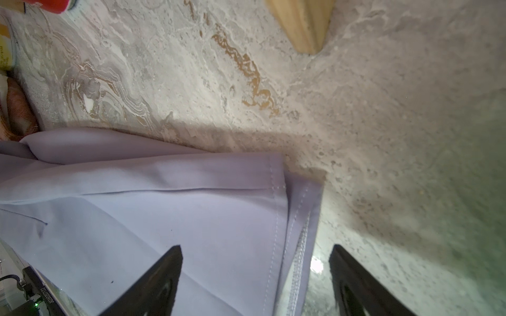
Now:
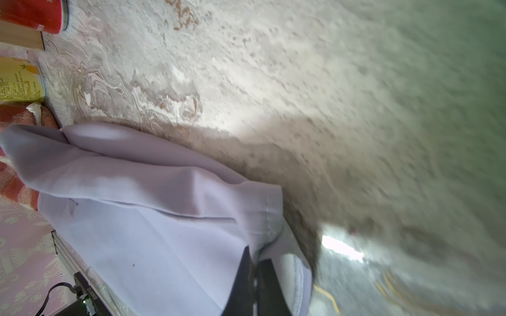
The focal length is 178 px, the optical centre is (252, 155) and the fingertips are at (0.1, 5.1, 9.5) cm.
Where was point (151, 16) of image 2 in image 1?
[212, 71]
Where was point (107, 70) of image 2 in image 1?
[127, 89]
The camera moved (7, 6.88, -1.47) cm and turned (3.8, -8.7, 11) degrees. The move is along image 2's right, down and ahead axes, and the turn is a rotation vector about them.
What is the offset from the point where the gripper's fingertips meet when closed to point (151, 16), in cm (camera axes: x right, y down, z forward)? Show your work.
In image 1: (212, 71)
Lens distortion: small
Corrected for the turn = (212, 71) rotated by (-3.8, 8.7, -11) degrees = (227, 93)
Shift in y = 93 - 16 = 77 px
Pixels from centre = 93 - 155 = -62 px
Depth = (focal length · move down - pixels from centre · move ahead) / shift = (178 · 6.88 - (-62) · (-1.47)) / 77 = (1224.64 - 91.14) / 77 = 1133.5 / 77 = 14.7 cm
Right of the camera ≈ -8.5 cm
Down from the camera ≈ -10.7 cm
Offset = (right, down, depth) - fingertips = (-8.5, -10.7, 14.7) - (0.1, 5.1, 9.5) = (-8.6, -15.8, 5.2) cm
Would closing now pinch that exact spot? no
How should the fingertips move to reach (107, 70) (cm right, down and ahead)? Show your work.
In image 1: (127, 89)
Lens distortion: small
Corrected for the turn = (127, 89) rotated by (-3.8, 8.7, -11) degrees = (157, 127)
Shift in y = 127 - 70 = 57 px
Pixels from centre = 127 - 155 = -28 px
Depth = (focal length · move down - pixels from centre · move ahead) / shift = (178 · 6.88 - (-28) · (-1.47)) / 57 = (1224.64 - 41.16) / 57 = 1183.48 / 57 = 20.8 cm
Right of the camera ≈ -17.1 cm
Down from the camera ≈ -9.2 cm
Offset = (right, down, depth) - fingertips = (-17.1, -9.2, 20.8) - (0.1, 5.1, 9.5) = (-17.2, -14.3, 11.3) cm
Would closing now pinch that exact spot? no
